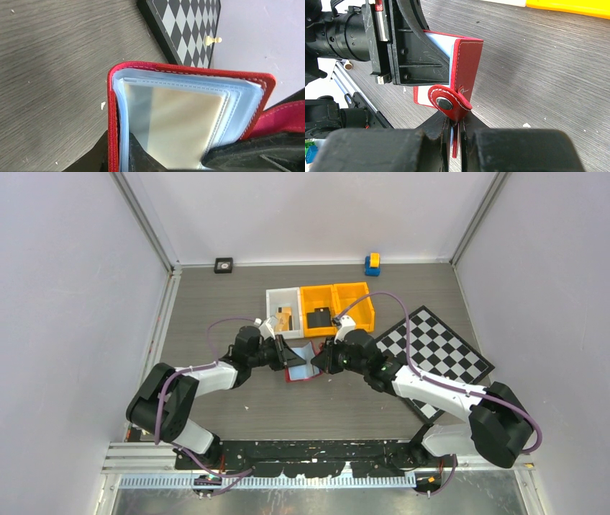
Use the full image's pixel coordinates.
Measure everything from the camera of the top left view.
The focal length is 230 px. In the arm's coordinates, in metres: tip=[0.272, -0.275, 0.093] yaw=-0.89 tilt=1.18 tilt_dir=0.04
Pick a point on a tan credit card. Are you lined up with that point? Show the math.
Tan credit card: pixel (184, 124)
Going straight down, the gripper lands at: (40, 125)
Error right in the picture ≈ 0.014 m
Error up in the picture ≈ 0.008 m
Picture right, in the arm's axes = (cos(yaw), sin(yaw)) = (cos(-0.89), sin(-0.89)) = (0.629, -0.777)
Picture up, in the arm's axes = (-sin(yaw), cos(yaw)) = (0.777, 0.629)
Move = error right × picture right + error up × picture up = 0.014 × (0.629, -0.777) + 0.008 × (0.777, 0.629) = (0.015, -0.006) m
New position = tip + move = (0.272, -0.275) + (0.015, -0.006) = (0.287, -0.281) m
Length of the move = √(0.015² + (-0.006)²) = 0.016 m
Lined up (within 0.02 m)? 0.016 < 0.02, so yes
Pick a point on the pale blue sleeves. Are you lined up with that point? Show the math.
Pale blue sleeves: pixel (129, 92)
Going straight down, the gripper lands at: (40, 125)
Error right in the picture ≈ -0.013 m, ignoring height (the point only appears right of the landing spot because of the viewpoint)
Error up in the picture ≈ 0.026 m
Picture right, in the arm's axes = (cos(yaw), sin(yaw)) = (cos(-0.89), sin(-0.89)) = (0.629, -0.777)
Picture up, in the arm's axes = (-sin(yaw), cos(yaw)) = (0.777, 0.629)
Move = error right × picture right + error up × picture up = -0.013 × (0.629, -0.777) + 0.026 × (0.777, 0.629) = (0.012, 0.026) m
New position = tip + move = (0.272, -0.275) + (0.012, 0.026) = (0.284, -0.249) m
Length of the move = √(0.012² + 0.026²) = 0.029 m
Lined up (within 0.02 m)? 0.029 ≥ 0.02, so no
